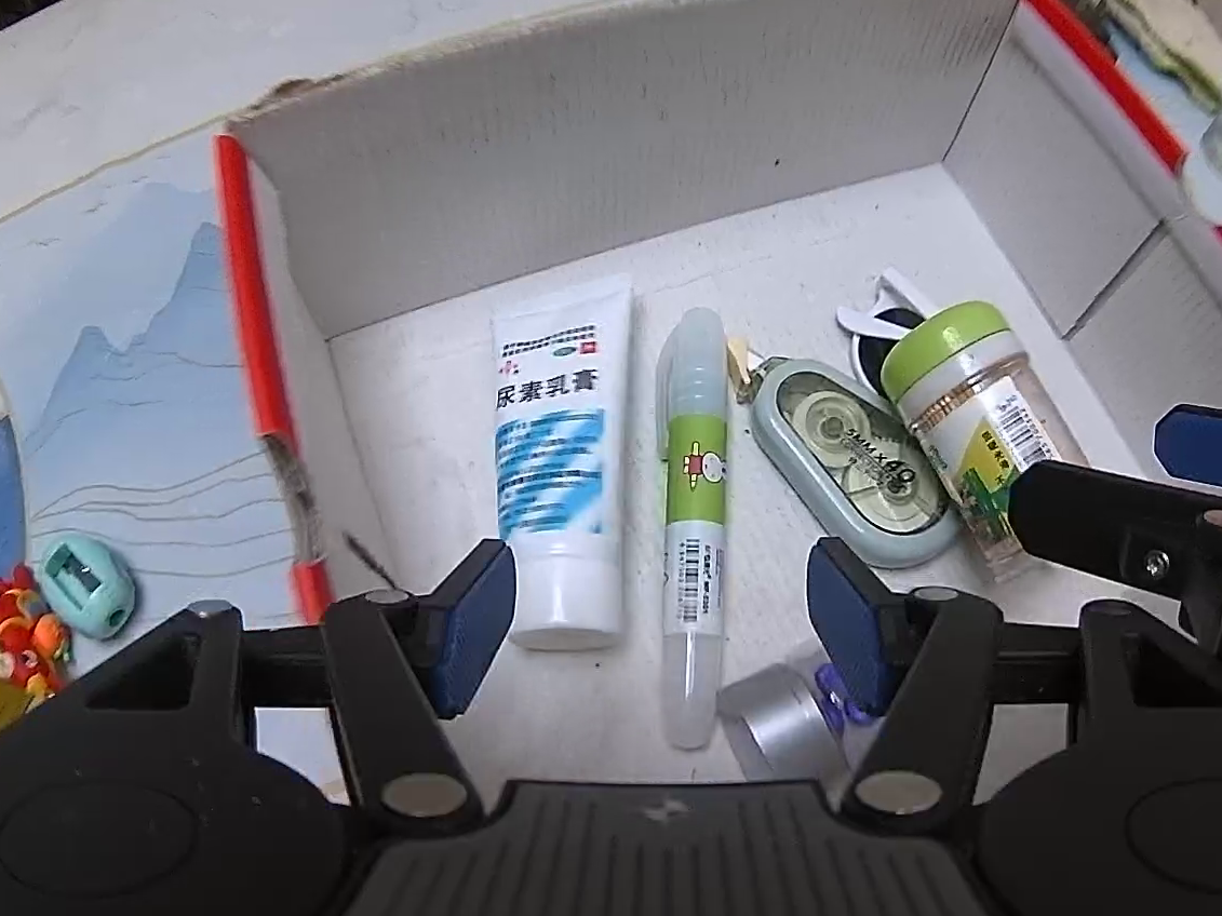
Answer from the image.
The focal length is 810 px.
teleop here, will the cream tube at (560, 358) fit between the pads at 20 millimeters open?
nope

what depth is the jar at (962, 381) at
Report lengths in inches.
It's about 9.1 inches away.

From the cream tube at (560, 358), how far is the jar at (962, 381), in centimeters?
approx 12.7 centimeters

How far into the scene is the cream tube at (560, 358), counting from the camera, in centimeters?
About 26.3 centimeters.

